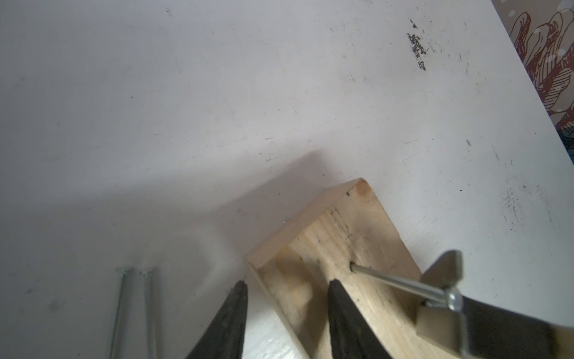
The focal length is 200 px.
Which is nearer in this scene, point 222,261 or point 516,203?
point 222,261

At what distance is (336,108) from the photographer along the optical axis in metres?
0.177

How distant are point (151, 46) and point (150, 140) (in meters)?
0.061

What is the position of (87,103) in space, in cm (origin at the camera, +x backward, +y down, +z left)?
(-11.2, -3.7, 11.1)

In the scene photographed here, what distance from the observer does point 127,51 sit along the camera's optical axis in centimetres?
12.6

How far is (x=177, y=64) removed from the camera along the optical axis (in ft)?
0.444

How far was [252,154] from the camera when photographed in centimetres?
14.0

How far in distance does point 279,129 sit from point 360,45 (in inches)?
5.37

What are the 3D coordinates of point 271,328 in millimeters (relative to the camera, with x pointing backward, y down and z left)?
(-121, 86, 8)

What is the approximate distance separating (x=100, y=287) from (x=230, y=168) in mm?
85

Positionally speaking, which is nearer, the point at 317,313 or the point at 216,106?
the point at 317,313

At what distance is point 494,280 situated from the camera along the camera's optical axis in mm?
204

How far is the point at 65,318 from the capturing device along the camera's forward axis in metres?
0.091

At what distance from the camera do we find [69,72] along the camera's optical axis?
0.368 feet

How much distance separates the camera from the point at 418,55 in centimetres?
24.4

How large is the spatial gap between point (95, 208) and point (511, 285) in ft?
1.194

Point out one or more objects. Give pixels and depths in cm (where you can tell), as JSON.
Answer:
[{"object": "block", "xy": [356, 223], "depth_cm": 11.0}, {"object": "nail", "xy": [398, 282]}]

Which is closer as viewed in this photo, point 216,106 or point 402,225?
point 216,106
